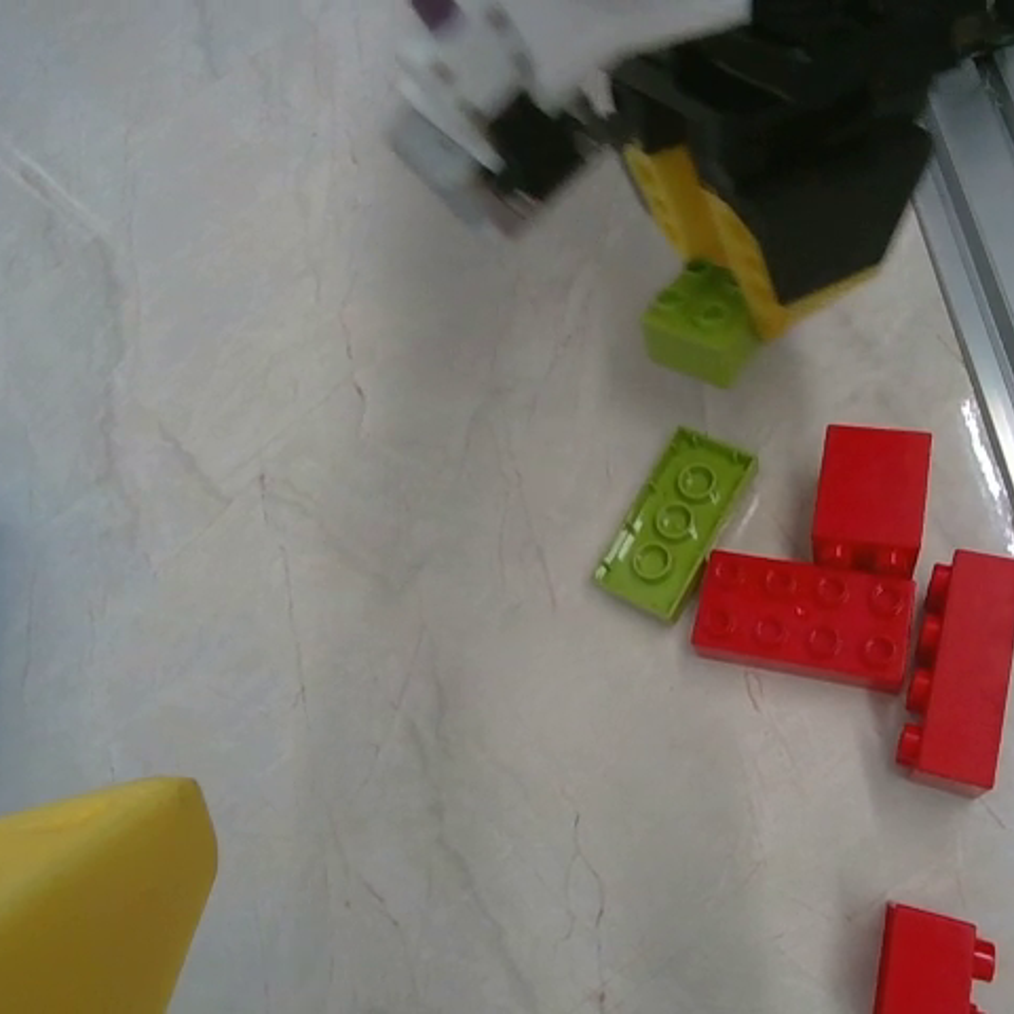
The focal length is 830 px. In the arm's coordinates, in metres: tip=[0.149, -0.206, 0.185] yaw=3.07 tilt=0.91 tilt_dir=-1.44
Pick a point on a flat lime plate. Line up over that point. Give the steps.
Flat lime plate: at (677, 524)
Where the gripper would land: (768, 863)
Gap right in the image ≈ -0.022 m
Gap up in the image ≈ 0.107 m
Image right, in the arm's axes = (cos(yaw), sin(yaw)) = (cos(3.07), sin(3.07)) = (-0.997, 0.072)
Image up, in the arm's axes = (-sin(yaw), cos(yaw)) = (-0.072, -0.997)
Move = gap right · image right + gap up · image up = -0.022 · (-0.997, 0.072) + 0.107 · (-0.072, -0.997) = (0.014, -0.108) m
New position = tip + move = (0.149, -0.206) + (0.014, -0.108) = (0.163, -0.314) m
Length of the move = √(0.014² + (-0.108)²) = 0.109 m
Lined up already (within 0.02 m)? 0.109 ≥ 0.02, so no
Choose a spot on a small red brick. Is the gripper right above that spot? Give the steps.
Small red brick: at (930, 964)
Where the gripper would land: (768, 863)
Gap right in the image ≈ 0.040 m
Gap up in the image ≈ -0.024 m
Image right, in the arm's axes = (cos(yaw), sin(yaw)) = (cos(3.07), sin(3.07)) = (-0.997, 0.072)
Image up, in the arm's axes = (-sin(yaw), cos(yaw)) = (-0.072, -0.997)
Move = gap right · image right + gap up · image up = 0.040 · (-0.997, 0.072) + (-0.024) · (-0.072, -0.997) = (-0.038, 0.027) m
New position = tip + move = (0.149, -0.206) + (-0.038, 0.027) = (0.111, -0.179) m
Length of the move = √((-0.038)² + 0.027²) = 0.047 m
Lined up (within 0.02 m)? 0.047 ≥ 0.02, so no
